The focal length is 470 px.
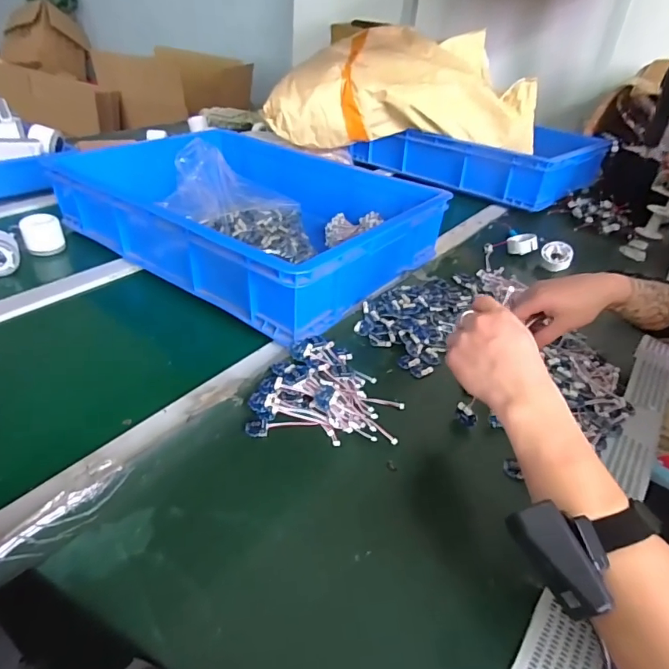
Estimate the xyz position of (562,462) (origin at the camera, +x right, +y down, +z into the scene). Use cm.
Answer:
(17.1, 9.6, 34.8)

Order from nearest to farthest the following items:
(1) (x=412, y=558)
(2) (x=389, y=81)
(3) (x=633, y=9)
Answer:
(1) (x=412, y=558) < (2) (x=389, y=81) < (3) (x=633, y=9)

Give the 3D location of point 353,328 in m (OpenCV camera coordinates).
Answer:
(0.027, -0.009, 0.657)

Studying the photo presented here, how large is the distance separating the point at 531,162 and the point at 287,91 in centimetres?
59.2

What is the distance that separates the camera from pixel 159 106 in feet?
6.93

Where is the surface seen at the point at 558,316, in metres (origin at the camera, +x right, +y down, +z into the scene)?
(0.289, -0.023, 0.601)

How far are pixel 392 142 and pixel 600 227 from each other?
554mm

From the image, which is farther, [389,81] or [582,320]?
[389,81]

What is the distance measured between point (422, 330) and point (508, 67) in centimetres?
150.3

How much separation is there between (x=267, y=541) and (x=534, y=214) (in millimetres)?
1018

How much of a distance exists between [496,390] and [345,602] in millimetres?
214

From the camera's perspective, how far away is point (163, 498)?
426 mm

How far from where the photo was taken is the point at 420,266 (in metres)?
0.82

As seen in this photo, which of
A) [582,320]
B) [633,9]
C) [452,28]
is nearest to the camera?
[582,320]

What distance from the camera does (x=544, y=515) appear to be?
0.31 m

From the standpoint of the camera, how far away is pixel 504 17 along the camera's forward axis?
5.275ft

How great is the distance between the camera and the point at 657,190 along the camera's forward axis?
3.818 feet

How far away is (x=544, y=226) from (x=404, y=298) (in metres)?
0.57

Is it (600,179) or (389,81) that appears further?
(600,179)

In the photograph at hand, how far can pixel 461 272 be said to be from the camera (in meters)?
0.83

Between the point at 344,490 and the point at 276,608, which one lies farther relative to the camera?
the point at 344,490

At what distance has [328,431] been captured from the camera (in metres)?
0.51

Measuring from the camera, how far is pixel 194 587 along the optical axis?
367mm
